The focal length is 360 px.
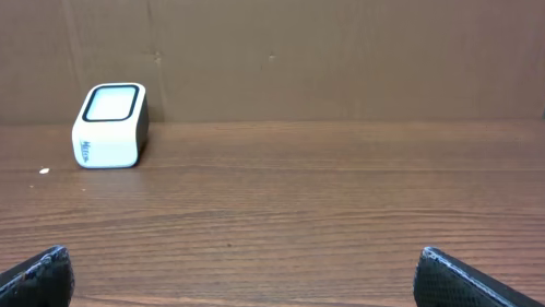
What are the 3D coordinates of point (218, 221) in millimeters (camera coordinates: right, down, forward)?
(-60, 75, 394)

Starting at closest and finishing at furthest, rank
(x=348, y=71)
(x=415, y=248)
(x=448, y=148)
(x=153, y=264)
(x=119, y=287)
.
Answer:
(x=119, y=287), (x=153, y=264), (x=415, y=248), (x=448, y=148), (x=348, y=71)

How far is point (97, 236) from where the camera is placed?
0.367 metres

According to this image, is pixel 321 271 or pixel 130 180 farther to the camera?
pixel 130 180

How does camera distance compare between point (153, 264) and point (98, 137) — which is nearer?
point (153, 264)

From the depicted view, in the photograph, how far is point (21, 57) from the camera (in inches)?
22.74

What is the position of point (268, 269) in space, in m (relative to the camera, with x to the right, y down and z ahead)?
(-0.005, 0.107, 0.335)

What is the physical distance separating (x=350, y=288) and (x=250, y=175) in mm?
208

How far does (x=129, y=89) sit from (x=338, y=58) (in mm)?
342

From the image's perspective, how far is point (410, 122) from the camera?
0.632 m

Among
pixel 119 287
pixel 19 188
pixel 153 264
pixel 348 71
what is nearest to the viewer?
pixel 119 287

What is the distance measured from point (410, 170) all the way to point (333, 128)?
0.159m

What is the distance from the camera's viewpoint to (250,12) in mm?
556

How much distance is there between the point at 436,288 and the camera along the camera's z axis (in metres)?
0.090

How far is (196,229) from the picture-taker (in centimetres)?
38.2

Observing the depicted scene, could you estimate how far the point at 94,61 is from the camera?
585mm

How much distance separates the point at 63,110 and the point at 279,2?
17.21 inches

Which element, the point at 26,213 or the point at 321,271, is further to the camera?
the point at 26,213

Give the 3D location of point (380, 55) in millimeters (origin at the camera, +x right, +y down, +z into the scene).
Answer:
(177, -163, 593)

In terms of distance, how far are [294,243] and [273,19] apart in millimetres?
364

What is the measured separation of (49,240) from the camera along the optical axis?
359 millimetres

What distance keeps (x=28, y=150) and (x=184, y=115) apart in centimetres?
25.8

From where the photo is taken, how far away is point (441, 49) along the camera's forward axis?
1.943 feet
